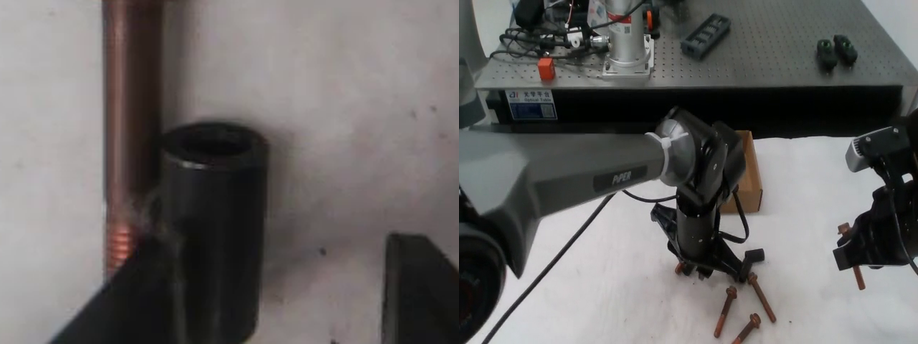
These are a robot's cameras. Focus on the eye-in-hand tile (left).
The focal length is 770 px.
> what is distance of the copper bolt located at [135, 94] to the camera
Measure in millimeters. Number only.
126
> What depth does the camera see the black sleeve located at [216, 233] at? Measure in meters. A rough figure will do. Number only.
0.12
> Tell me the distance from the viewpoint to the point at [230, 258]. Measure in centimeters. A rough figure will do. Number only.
13
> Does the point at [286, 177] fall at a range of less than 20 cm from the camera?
Yes.
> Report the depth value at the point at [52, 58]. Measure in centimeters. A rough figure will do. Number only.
14
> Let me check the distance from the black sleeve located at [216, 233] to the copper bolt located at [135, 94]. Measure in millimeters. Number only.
26
